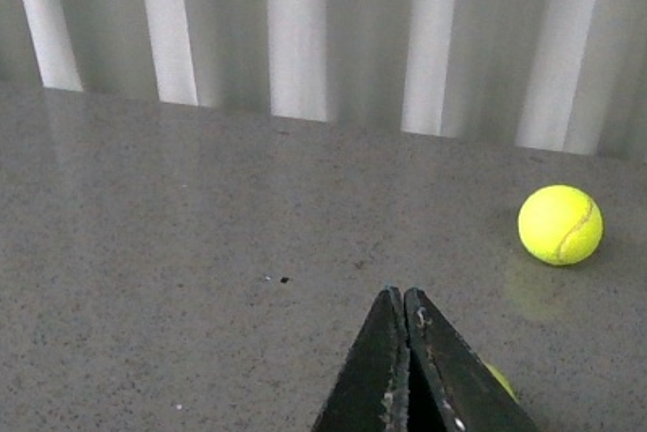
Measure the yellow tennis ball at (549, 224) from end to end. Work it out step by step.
Actual size ≈ 6.6 cm
Edges: (518, 224), (602, 224)
Size in pixels = 602 - 518 = 84 px
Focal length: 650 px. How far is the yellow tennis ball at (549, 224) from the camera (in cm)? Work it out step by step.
Depth = focal length · actual size / size in pixels = 650 · 6.6 / 84 = 51.1 cm
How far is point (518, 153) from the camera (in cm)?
71.5
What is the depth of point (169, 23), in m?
0.73
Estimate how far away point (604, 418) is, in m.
0.41
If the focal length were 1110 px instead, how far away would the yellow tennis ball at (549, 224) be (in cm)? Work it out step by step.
Depth = focal length · actual size / size in pixels = 1110 · 6.6 / 84 = 87.2 cm
